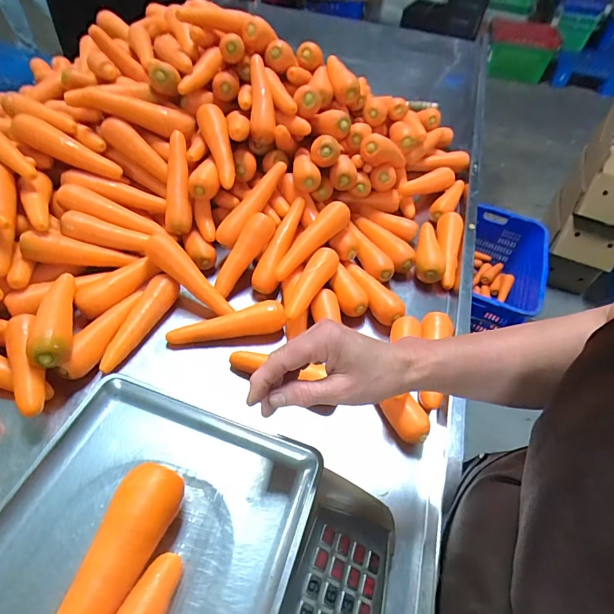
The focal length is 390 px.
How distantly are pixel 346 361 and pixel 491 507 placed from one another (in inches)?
6.99

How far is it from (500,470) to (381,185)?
581mm

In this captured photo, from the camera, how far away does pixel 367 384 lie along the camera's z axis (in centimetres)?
30.8

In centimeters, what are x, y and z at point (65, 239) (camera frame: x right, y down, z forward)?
(-36.2, -10.2, 58.9)

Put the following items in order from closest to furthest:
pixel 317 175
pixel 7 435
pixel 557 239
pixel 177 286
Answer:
pixel 7 435 → pixel 177 286 → pixel 317 175 → pixel 557 239

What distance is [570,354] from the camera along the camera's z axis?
12.96 inches

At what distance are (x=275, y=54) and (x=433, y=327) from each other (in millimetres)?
561

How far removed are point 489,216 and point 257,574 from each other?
184.8 centimetres

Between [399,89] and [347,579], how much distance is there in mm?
1721

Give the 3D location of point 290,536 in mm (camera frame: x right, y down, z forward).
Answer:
(-14, 195, 333)

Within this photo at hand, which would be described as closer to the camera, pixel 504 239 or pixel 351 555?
pixel 351 555

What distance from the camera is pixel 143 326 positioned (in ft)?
1.865

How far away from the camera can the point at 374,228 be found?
0.740 metres

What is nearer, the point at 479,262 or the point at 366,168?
the point at 366,168

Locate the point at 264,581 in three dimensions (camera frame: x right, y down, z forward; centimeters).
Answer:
(-3.4, 21.9, 31.4)

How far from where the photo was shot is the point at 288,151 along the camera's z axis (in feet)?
2.466

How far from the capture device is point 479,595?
28.6 cm

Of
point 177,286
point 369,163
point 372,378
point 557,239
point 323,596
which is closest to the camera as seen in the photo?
point 372,378

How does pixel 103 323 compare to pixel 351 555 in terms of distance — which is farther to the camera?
pixel 103 323

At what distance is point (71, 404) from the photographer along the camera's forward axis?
1.677 feet

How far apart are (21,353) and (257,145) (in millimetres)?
511

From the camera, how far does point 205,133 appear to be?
0.688 meters

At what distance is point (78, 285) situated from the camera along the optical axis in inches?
23.12
